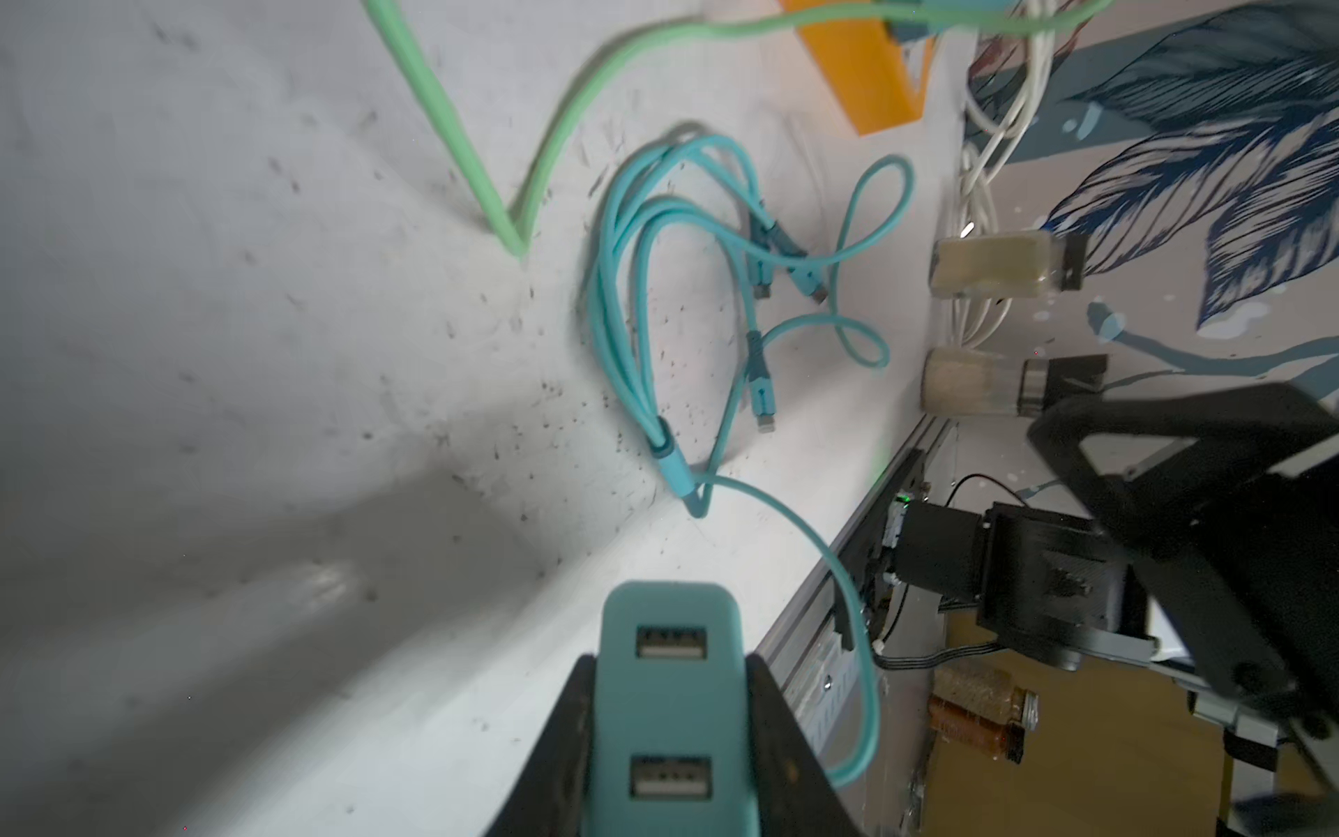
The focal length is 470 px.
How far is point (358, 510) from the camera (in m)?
0.094
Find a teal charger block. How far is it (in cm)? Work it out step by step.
Location: (671, 762)
Edge pixels: (594, 709), (747, 709)
Apparent size = 747 − 594 = 153 px
Physical size ≈ 2.5 cm
Distance from the camera = focal length × physical size / apparent size = 470 × 2.5 / 153 = 7.7 cm
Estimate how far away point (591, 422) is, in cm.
13.7
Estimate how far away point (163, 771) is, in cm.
7.7
